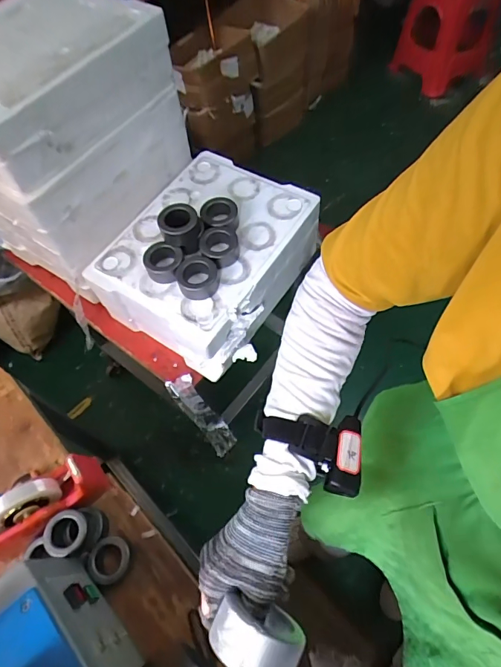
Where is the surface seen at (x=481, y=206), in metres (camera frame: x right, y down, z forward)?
(0.136, -0.075, 0.249)

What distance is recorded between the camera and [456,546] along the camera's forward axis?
0.394 meters

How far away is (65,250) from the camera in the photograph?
2.491 feet

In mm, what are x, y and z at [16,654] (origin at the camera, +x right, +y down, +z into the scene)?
(-272, 373, 490)

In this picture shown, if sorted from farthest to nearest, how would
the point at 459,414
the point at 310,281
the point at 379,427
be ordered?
the point at 379,427 → the point at 310,281 → the point at 459,414

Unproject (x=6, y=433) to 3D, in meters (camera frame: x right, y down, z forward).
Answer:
(-0.476, 0.195, 0.822)

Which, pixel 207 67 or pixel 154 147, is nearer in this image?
pixel 154 147

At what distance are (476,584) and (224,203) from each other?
652 mm

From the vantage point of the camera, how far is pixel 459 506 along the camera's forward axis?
392 mm

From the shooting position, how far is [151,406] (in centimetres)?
138.2

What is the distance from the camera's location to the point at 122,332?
0.870 m

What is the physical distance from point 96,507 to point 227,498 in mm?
732

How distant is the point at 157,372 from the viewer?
0.828m

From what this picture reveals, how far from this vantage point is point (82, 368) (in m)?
1.581

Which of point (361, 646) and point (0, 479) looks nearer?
point (0, 479)

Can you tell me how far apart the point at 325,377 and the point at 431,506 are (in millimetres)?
176

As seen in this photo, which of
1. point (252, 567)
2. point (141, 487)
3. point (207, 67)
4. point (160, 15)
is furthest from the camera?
point (207, 67)

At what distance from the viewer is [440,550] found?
411 mm

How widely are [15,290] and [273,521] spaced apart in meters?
1.327

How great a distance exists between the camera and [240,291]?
721 millimetres

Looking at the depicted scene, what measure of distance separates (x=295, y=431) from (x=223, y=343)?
1.255ft

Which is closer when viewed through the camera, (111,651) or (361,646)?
(111,651)

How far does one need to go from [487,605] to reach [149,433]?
3.758 feet
